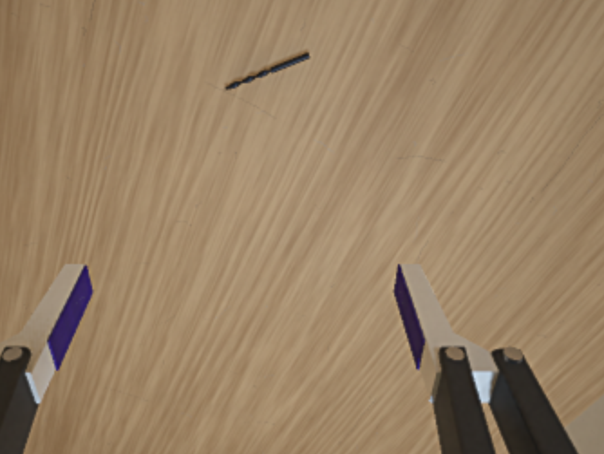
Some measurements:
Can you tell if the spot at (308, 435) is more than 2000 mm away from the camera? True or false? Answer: False
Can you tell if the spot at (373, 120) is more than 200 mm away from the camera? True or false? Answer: True
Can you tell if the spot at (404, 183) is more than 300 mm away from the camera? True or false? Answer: True
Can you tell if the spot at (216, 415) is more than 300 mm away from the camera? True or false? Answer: True
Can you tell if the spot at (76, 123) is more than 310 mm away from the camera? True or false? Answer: True
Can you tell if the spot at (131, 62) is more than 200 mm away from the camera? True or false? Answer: True
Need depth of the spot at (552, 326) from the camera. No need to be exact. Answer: ~543 mm
